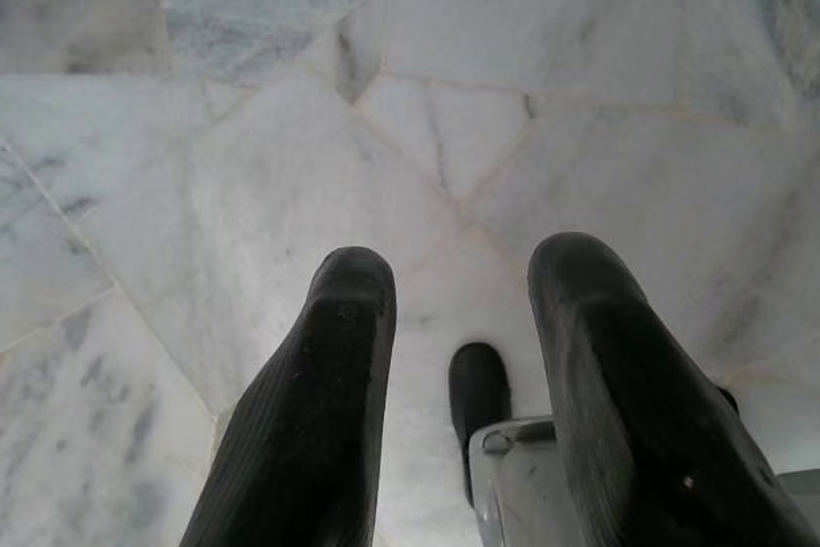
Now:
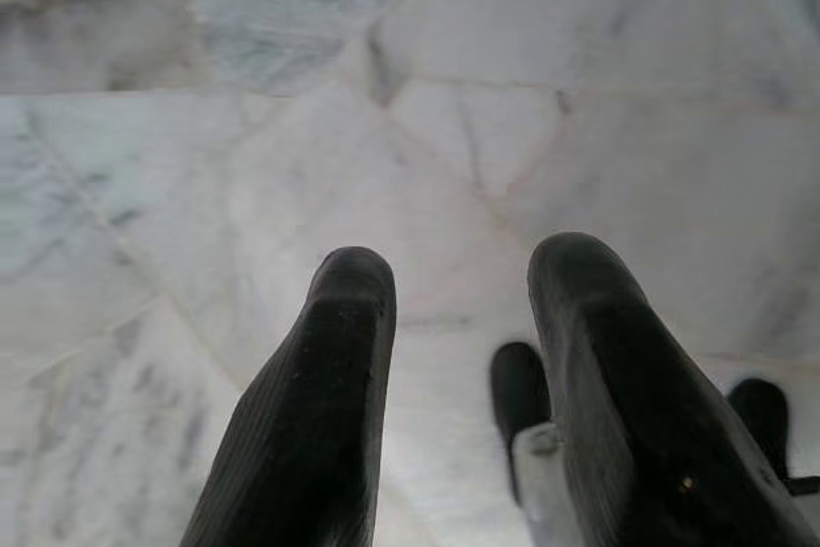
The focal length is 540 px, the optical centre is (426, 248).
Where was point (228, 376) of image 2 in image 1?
[182, 370]
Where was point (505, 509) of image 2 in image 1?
[458, 510]
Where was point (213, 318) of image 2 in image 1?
[168, 311]
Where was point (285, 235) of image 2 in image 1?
[246, 228]
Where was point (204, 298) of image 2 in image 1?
[159, 290]
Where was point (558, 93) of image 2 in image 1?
[525, 97]
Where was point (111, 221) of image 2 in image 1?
[64, 208]
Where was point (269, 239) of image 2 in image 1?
[229, 231]
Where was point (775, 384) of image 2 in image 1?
[726, 390]
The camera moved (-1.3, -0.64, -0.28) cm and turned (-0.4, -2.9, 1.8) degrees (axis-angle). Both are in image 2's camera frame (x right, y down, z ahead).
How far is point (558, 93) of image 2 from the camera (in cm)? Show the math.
Match in image 1: (525, 97)
Lens distortion: small
With the camera's turn undone = (525, 97) rotated by (0.4, 2.9, -1.8) degrees = (549, 88)
Shift in x = 549 - 558 = -9 px, too small to triangulate
Estimated depth ≈ 68.2 cm
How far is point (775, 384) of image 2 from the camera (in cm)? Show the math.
Match in image 1: (726, 390)
Lens distortion: small
With the camera's turn undone = (726, 390) rotated by (0.4, 2.9, -1.8) degrees = (767, 380)
Shift in x = 767 - 775 = -8 px, too small to triangulate
Estimated depth ≈ 62.6 cm
